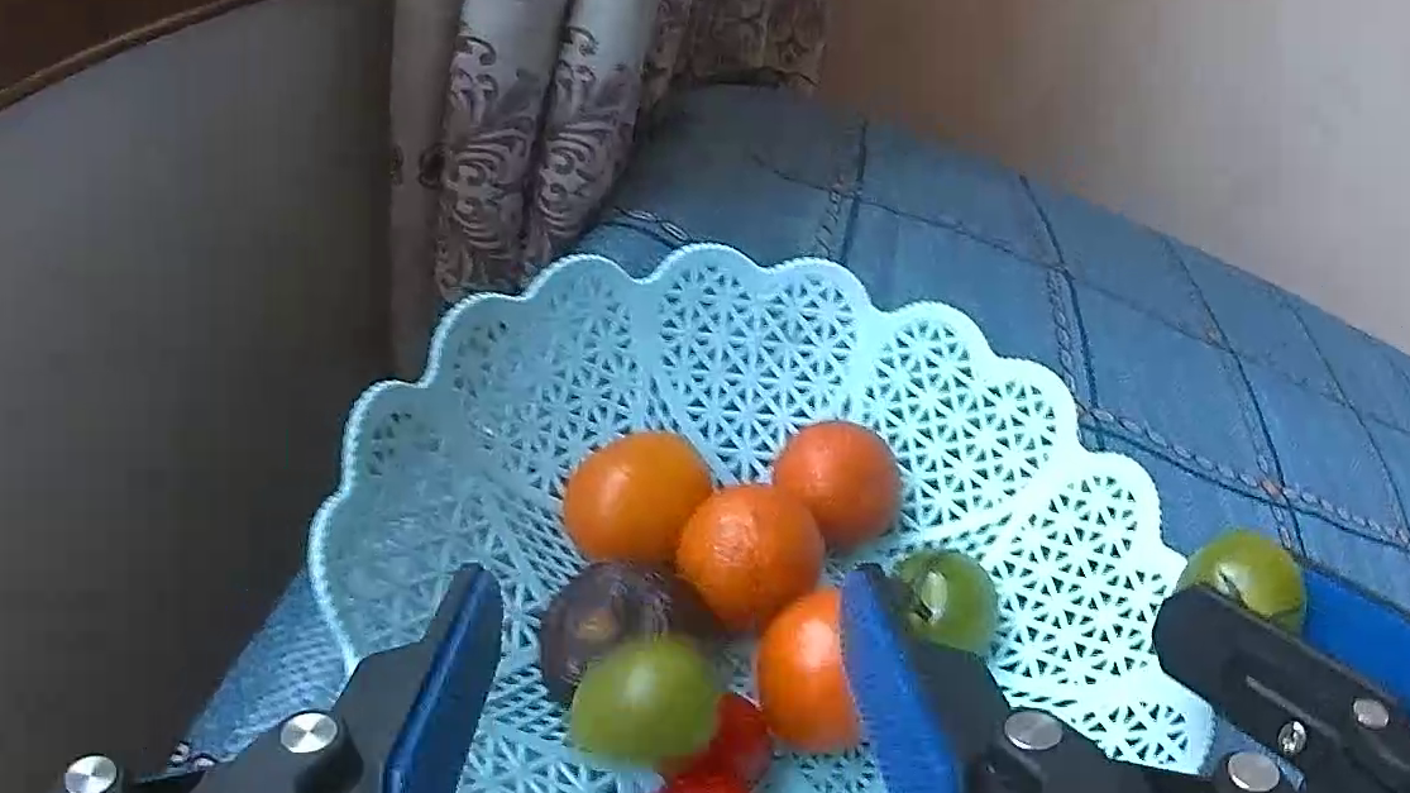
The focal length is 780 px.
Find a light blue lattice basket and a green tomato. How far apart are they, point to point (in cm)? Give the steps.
Light blue lattice basket: pixel (718, 349), depth ~ 25.1 cm
Green tomato: pixel (641, 708), depth ~ 14.2 cm
Difference across the image ~ 7.7 cm
Depth difference = 25.1 - 14.2 = 10.9 cm
Straight-line distance = sqrt(difference across the image**2 + depth difference**2) = sqrt(7.7**2 + 10.9**2) = 13.3 cm
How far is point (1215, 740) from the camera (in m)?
0.193
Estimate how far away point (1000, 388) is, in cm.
23.4
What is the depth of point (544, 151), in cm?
28.8
